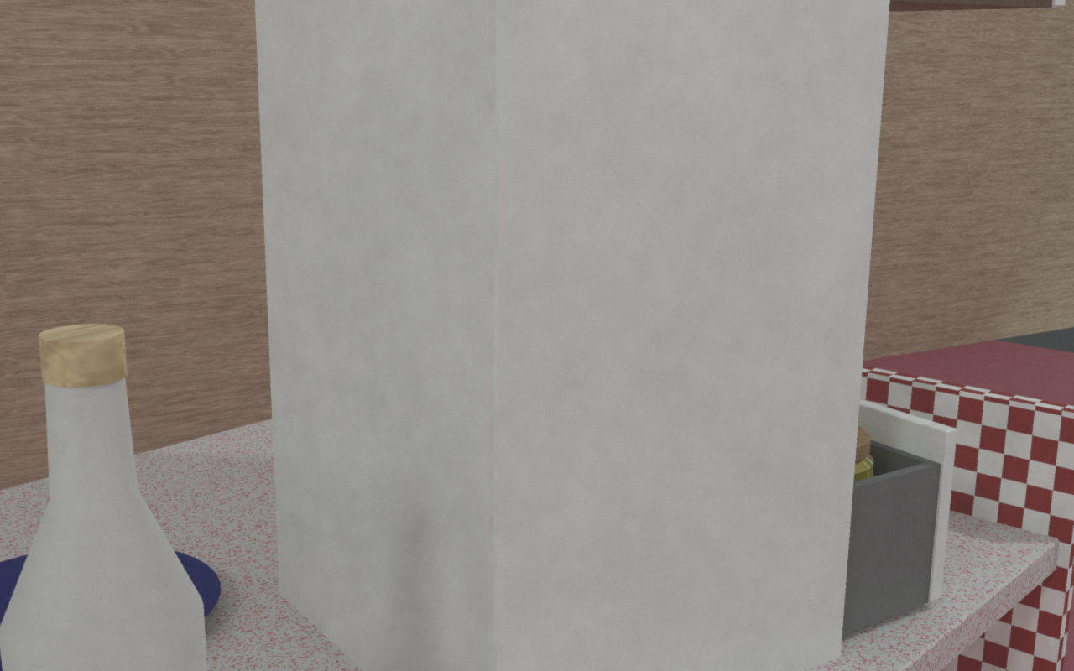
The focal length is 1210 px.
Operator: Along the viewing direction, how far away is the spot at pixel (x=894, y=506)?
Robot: About 85.7 cm from the camera.
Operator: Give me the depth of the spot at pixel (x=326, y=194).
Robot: I'd estimate 76.6 cm.
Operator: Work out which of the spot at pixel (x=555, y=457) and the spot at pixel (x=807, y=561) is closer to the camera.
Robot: The spot at pixel (x=555, y=457) is nearer.
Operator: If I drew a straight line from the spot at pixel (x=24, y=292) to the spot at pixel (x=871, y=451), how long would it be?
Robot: Looks like 268.1 cm.
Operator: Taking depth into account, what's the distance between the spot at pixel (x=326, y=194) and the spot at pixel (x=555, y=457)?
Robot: About 23.7 cm apart.
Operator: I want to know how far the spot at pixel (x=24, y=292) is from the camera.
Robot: Roughly 309.2 cm.
